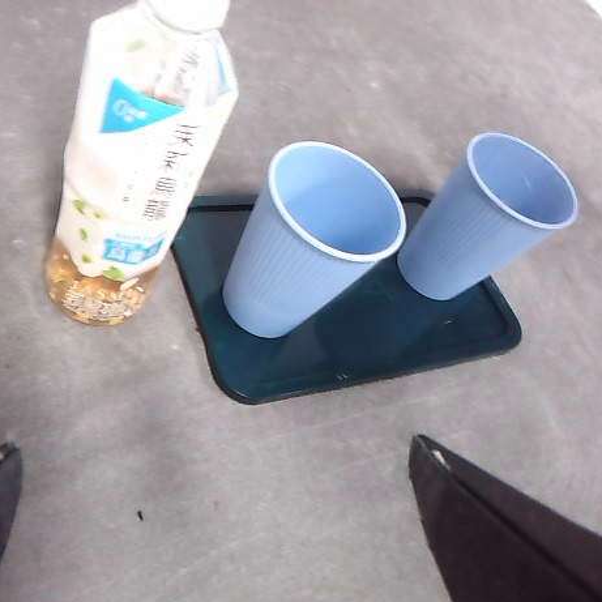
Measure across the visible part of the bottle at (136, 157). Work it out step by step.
Actual size ≈ 6.2 cm
Edges: (66, 143), (202, 171)
Size in pixels = √((202 - 66)² + (171 - 143)²) = 139 px
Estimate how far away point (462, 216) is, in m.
0.40
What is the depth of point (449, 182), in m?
0.41
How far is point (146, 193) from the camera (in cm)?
26.4
